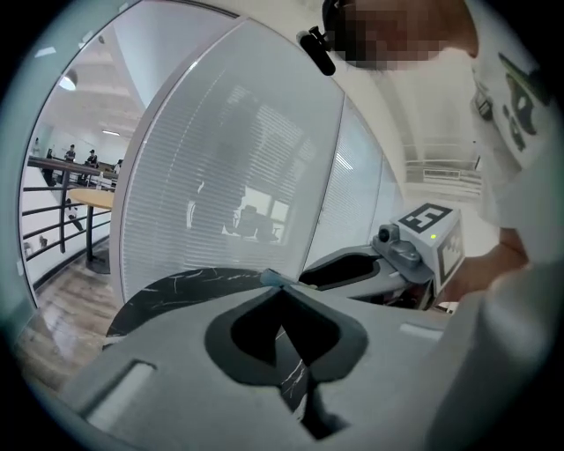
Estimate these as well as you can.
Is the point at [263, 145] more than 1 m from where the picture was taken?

No.

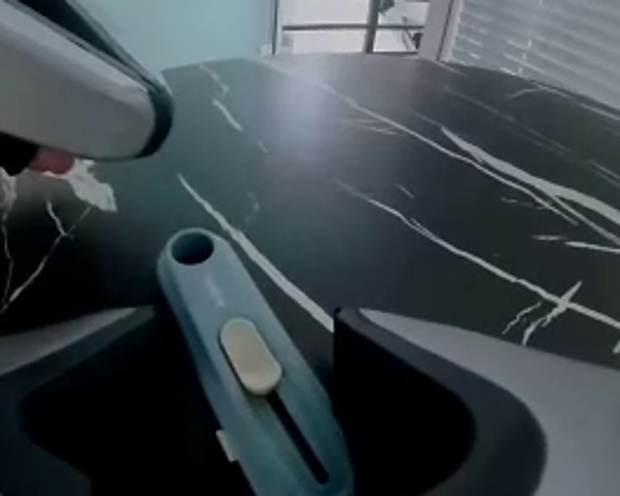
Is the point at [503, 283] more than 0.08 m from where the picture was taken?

Yes.

